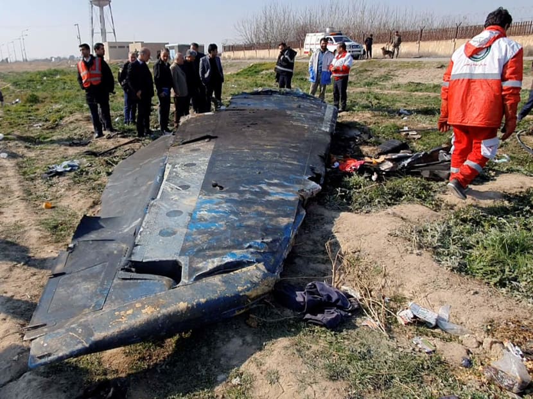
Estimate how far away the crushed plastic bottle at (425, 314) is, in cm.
254.9
